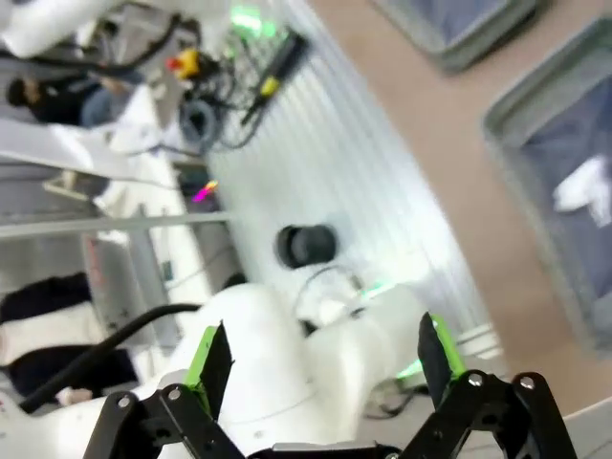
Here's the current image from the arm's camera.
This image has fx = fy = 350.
1. distance camera pixel (481,221)
Give it in cm. Answer in a sentence.
The camera is 38.7 cm from pixel (481,221).
2. the depth at the paper wad at (582,186)? Give it in cm. Answer in a sentence.
It's 28.4 cm away.
3. Now find how far the paper wad at (582,186) is from pixel (491,240). Give it in cm. Tell me briefly.
Somewhere around 13.1 cm.
4. Work out how far pixel (481,221) is from pixel (144,143). Give it in cm. Tell me briefly.
approx 92.7 cm
5. Determine whether pixel (491,240) is positioned at a distance of less than 60 cm from the camera. Yes or no?
Yes
6. Tell me the distance from the viewpoint to pixel (146,265). Give it in cm. Tell me briefly.
Estimated at 89.6 cm.
